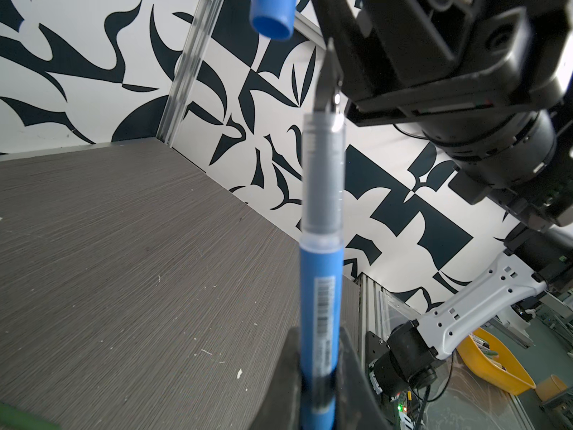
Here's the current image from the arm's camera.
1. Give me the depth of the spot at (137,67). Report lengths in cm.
About 59.0 centimeters
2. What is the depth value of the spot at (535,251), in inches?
About 12.5 inches
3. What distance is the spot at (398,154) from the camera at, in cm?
About 60.1 centimeters
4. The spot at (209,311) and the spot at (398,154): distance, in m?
About 0.550 meters
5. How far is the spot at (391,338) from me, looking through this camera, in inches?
About 17.3 inches
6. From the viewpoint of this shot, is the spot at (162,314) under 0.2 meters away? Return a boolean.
False
